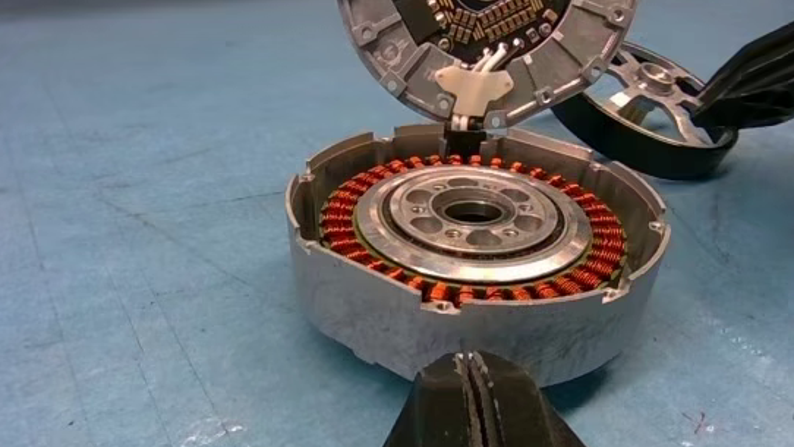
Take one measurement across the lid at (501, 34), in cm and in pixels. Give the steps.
Actual span ≈ 8.1 cm
Endpoints: (350, 34), (624, 34)
Span in the image = 624 − 350 = 274 px
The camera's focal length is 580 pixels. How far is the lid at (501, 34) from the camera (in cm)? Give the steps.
Depth = focal length × actual span / span in the image = 580 × 8.1 / 274 = 17.1 cm
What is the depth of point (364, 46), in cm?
17.0
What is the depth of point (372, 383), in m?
0.136
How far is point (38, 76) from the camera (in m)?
0.280
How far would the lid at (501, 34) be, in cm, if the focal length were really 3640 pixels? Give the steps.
Depth = focal length × actual span / span in the image = 3640 × 8.1 / 274 = 107.6 cm
